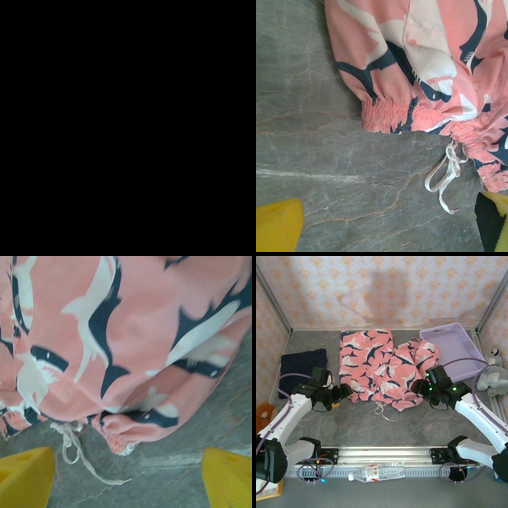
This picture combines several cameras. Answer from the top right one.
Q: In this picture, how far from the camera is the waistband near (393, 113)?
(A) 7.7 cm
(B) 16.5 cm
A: B
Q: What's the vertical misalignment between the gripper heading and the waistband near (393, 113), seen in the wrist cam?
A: Up: 1.0 cm.
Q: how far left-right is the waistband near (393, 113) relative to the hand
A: Right: 0.4 cm.
